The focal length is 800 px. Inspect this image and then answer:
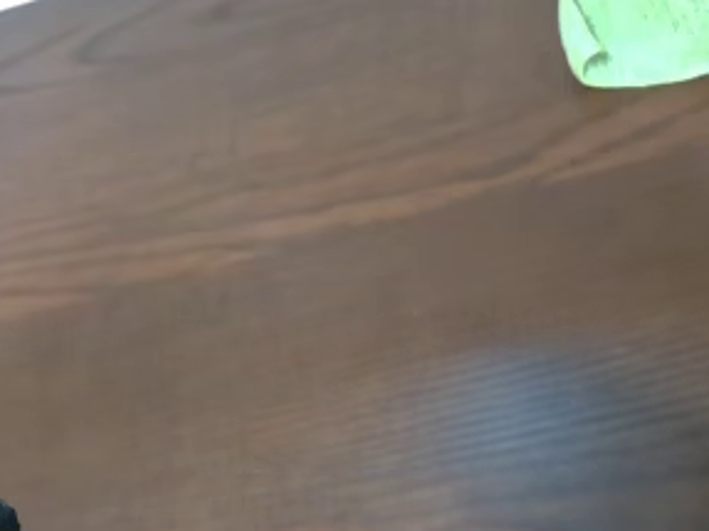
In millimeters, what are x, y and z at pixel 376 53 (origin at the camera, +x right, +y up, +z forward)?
(15, 134, 507)

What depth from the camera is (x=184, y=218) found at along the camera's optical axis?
46.0cm

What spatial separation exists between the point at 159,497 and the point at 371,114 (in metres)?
0.242

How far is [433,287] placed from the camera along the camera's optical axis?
0.378 metres

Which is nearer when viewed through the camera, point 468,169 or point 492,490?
point 492,490

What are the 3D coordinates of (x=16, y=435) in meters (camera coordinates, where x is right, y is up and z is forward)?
(-0.163, -0.083, 0.396)

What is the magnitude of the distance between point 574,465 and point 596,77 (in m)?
0.222

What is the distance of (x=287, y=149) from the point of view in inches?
18.55

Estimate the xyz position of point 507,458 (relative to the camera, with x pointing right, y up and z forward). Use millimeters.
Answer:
(61, -77, 315)

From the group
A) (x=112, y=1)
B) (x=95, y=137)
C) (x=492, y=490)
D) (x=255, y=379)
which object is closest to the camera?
(x=492, y=490)

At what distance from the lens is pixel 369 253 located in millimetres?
403

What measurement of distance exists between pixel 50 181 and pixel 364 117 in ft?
0.675

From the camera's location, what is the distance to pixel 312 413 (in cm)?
35.5

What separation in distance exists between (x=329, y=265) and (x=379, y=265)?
26 mm

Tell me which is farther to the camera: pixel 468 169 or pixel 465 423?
pixel 468 169

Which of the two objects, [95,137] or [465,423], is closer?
[465,423]

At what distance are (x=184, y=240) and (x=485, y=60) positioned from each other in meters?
0.203

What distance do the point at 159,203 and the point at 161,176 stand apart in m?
0.024

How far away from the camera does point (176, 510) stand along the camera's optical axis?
344 millimetres

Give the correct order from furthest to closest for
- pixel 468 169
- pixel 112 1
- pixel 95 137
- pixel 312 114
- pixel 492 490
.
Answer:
pixel 112 1 > pixel 95 137 > pixel 312 114 > pixel 468 169 > pixel 492 490

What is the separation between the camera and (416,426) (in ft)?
1.102

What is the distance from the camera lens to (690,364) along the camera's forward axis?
31.6 centimetres

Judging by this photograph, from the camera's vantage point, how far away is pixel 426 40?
499 mm
